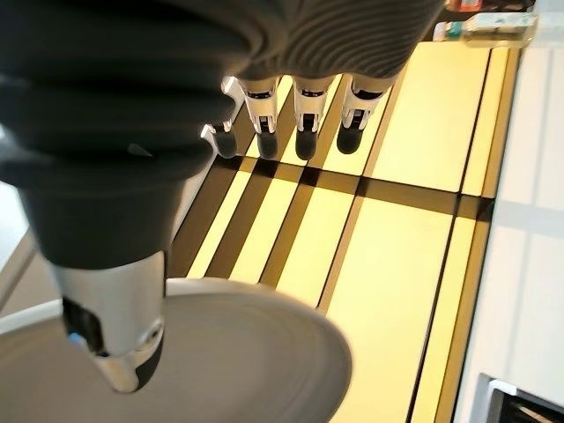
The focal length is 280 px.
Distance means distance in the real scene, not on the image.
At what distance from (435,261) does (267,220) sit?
46.0 cm

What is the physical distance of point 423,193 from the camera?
2.496 feet

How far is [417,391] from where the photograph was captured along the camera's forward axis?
23.53 inches

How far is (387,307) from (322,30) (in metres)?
0.721

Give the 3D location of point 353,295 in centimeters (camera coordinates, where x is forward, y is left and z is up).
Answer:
(71.5, -21.9, -18.1)

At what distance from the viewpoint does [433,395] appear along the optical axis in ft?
1.923

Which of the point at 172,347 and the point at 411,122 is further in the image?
the point at 411,122

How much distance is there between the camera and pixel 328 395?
190 millimetres

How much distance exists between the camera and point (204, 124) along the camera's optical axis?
62mm

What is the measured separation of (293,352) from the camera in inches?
6.62

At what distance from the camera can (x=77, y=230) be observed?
0.055 metres

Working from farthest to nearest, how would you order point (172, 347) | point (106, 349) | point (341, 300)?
point (341, 300) → point (172, 347) → point (106, 349)

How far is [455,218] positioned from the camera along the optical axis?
70.9cm

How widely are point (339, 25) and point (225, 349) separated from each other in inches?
6.26

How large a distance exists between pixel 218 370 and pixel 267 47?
0.567 feet

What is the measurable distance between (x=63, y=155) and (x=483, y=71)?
114.1cm

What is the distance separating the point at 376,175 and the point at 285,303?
2.506 feet

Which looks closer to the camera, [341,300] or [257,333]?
[257,333]

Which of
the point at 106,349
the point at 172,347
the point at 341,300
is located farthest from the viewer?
the point at 341,300

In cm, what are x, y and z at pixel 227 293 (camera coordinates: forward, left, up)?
(13.6, 2.0, -3.4)

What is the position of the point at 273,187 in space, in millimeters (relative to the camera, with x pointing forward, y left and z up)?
(895, -16, 121)

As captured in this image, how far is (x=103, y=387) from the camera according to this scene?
0.517 ft

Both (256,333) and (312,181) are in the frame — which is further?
(312,181)
